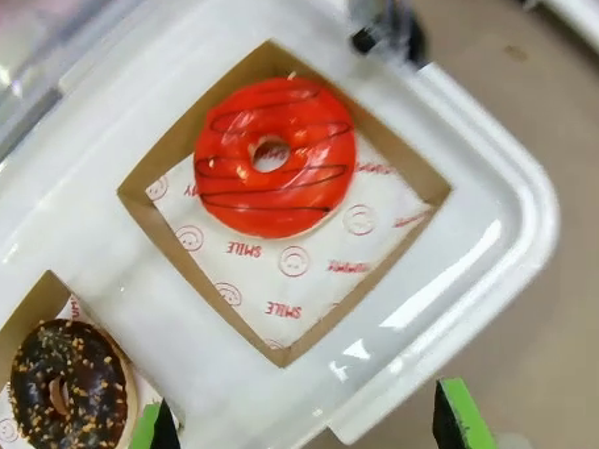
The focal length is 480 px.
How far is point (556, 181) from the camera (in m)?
0.26
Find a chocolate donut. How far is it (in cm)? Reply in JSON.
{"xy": [73, 396], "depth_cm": 24.1}
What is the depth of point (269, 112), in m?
0.25
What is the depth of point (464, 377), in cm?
25.3
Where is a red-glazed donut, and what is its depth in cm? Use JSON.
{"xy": [278, 203], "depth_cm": 24.5}
